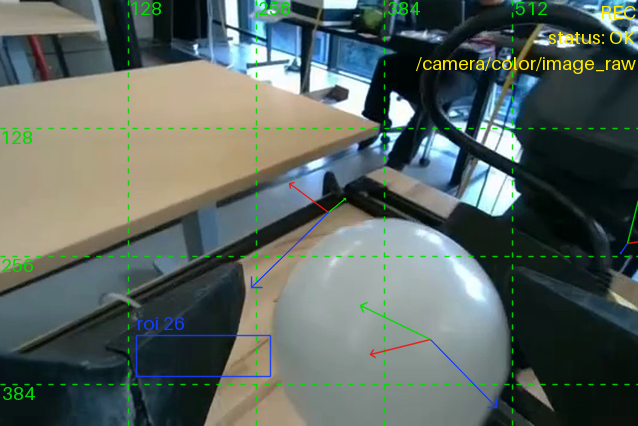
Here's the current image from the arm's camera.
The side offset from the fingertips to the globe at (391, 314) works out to 0.005m to the right.
